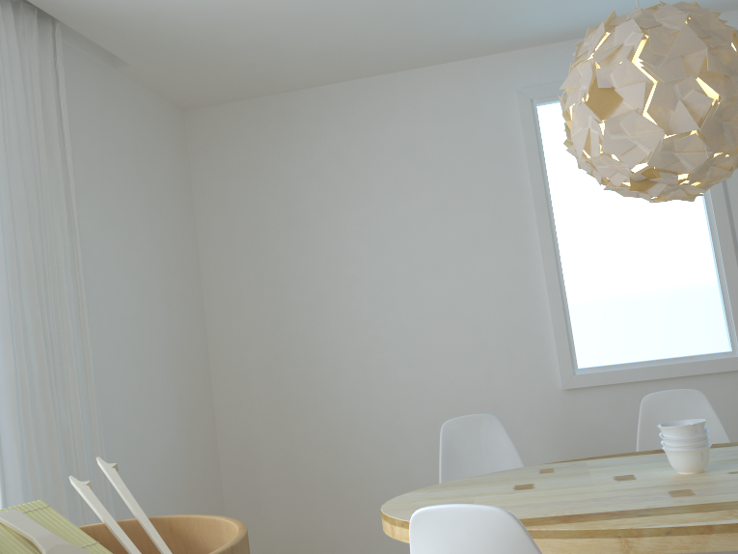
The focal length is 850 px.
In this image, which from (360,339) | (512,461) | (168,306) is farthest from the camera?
(360,339)

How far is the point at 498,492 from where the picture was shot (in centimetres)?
286

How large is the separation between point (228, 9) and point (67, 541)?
285cm

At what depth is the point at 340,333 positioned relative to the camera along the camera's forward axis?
15.3 ft

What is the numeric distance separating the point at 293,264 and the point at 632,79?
8.50 feet

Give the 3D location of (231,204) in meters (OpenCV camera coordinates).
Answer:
(-0.78, -0.41, 4.81)

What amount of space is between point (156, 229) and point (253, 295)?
0.71 meters

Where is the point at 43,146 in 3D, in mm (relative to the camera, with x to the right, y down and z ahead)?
(-1241, -499, 3222)

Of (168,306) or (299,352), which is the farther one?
(299,352)

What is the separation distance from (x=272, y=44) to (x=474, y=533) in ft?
9.06

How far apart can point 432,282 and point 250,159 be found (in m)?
1.25

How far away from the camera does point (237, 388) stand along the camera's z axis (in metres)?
4.75

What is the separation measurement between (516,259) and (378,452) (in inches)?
49.3

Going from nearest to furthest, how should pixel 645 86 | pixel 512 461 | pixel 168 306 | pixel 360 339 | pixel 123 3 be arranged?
pixel 645 86, pixel 123 3, pixel 512 461, pixel 168 306, pixel 360 339

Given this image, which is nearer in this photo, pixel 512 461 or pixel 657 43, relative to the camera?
pixel 657 43

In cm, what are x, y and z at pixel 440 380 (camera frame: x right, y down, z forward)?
(38, 54, 454)

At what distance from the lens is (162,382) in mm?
4164

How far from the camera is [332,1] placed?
11.7 feet

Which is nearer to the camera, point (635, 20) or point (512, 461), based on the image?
point (635, 20)

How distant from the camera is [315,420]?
15.3ft

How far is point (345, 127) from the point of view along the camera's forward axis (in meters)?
4.70

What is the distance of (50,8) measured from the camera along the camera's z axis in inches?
129

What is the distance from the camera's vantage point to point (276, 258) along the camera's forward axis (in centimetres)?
474
